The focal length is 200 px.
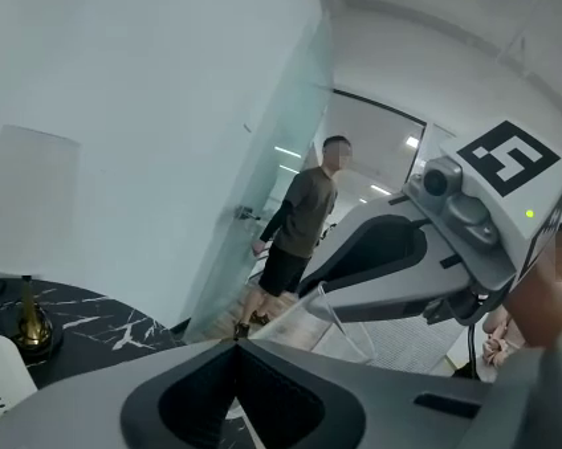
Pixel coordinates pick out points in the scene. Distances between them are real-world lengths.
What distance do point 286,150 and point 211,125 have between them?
76.9 cm

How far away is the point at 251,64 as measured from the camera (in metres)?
0.75

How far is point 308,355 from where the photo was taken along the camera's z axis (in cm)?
8.7

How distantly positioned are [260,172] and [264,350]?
3.875ft

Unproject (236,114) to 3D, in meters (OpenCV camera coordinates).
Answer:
(-0.177, -0.489, 0.812)

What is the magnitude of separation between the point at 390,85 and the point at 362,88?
0.26 m

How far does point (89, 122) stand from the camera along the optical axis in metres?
0.31

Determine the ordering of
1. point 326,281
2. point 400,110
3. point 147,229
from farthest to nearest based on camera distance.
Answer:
point 400,110 > point 147,229 > point 326,281

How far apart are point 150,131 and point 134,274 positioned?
0.54 metres

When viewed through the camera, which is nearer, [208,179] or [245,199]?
[208,179]

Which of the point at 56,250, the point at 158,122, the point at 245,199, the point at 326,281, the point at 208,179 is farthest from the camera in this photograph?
the point at 245,199

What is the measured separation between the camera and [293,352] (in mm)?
91

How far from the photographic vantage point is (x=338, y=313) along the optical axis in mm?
114

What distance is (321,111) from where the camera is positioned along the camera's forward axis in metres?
1.72

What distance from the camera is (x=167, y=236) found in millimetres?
724

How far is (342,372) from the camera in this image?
2.62 inches

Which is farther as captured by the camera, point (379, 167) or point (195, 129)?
point (379, 167)

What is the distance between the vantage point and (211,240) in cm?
103.9

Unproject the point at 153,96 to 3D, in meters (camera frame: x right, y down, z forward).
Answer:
(-0.341, -0.381, 0.443)

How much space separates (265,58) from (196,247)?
3.243 feet

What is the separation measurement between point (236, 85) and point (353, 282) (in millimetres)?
893

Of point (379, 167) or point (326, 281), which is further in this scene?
point (379, 167)

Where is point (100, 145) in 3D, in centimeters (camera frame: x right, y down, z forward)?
(-44.5, -21.9, 36.2)
